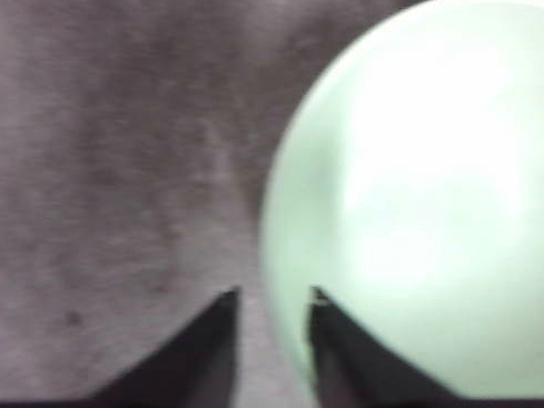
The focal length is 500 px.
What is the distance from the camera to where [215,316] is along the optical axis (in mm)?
112

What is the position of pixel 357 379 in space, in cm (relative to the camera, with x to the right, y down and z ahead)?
(1.4, 3.0, 8.5)

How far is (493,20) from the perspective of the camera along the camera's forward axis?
0.489 ft

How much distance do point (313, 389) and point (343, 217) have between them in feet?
0.23

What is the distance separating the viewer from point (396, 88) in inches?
6.59

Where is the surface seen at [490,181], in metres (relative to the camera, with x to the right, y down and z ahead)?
(0.081, -0.008, 0.189)

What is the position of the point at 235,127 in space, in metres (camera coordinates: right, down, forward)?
(-0.013, -0.028, 0.181)

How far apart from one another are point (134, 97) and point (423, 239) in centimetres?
11.6

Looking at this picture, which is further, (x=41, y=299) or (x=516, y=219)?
(x=516, y=219)

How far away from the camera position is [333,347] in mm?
99

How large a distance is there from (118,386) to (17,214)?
0.10 metres

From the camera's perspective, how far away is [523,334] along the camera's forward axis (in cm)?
17.8

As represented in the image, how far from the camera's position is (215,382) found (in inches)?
4.01

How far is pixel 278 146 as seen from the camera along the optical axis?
7.25 inches

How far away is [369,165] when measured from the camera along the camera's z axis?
18.1 centimetres

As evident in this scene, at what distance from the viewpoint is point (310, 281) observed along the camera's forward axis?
0.518ft

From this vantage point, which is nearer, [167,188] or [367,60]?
[367,60]

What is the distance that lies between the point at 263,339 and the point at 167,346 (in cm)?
8.8

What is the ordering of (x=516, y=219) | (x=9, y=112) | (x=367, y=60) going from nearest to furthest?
(x=367, y=60)
(x=9, y=112)
(x=516, y=219)

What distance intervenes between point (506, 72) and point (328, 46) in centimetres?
6.2

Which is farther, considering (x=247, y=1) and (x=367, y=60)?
(x=247, y=1)

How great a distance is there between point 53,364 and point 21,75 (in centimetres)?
9.6

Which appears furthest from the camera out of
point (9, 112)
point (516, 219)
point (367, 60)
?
point (516, 219)
